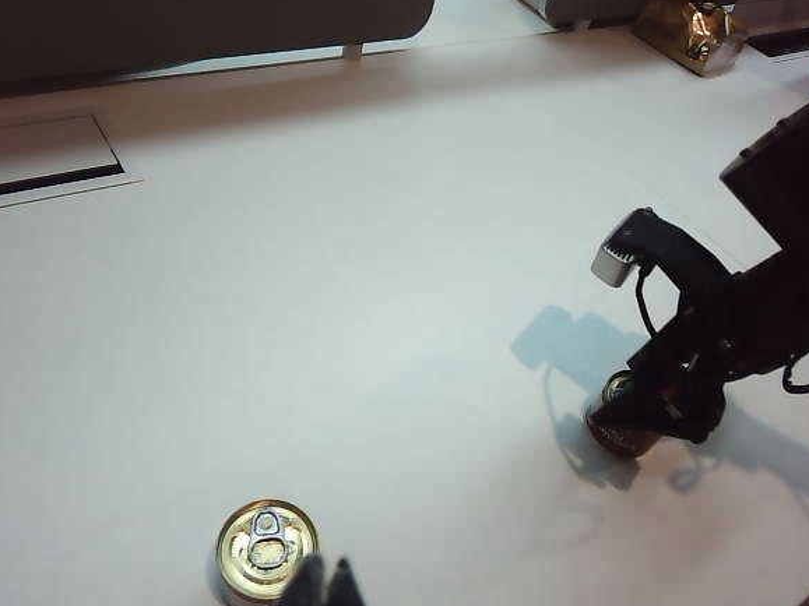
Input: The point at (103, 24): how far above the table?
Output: 7.0 centimeters
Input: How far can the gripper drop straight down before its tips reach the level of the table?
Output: 28.0 centimeters
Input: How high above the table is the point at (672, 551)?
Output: 0.0 centimeters
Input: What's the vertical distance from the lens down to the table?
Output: 37.7 centimeters
